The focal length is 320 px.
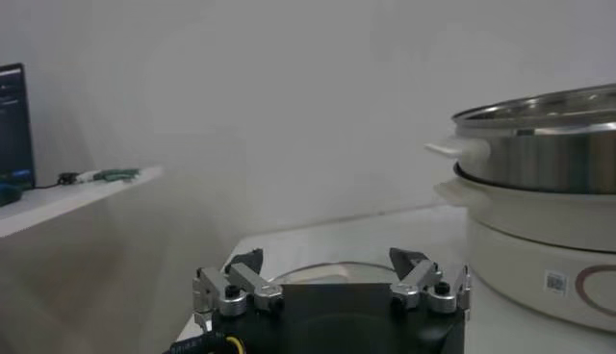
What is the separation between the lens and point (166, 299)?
814 millimetres

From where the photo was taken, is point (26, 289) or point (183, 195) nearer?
point (183, 195)

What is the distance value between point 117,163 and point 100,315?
424 millimetres

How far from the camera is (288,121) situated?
69.8 cm

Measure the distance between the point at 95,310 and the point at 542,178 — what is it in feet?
3.327

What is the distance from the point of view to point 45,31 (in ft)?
2.210

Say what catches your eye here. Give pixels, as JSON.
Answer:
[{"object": "cover", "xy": [337, 272]}]

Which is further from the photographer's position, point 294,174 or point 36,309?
point 36,309

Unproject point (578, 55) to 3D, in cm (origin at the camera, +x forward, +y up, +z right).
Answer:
(63.6, 25.3, 54.5)

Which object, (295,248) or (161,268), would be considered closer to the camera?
(295,248)

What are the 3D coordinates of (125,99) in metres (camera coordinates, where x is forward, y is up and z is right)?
(0.700, 0.179, -0.414)

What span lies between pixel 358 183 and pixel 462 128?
35.6 cm

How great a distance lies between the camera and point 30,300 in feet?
2.726

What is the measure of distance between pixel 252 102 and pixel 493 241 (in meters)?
0.527

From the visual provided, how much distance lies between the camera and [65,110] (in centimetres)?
71.1

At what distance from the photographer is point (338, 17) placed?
0.645 metres

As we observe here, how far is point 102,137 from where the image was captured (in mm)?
723

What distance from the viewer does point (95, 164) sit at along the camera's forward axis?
0.738m
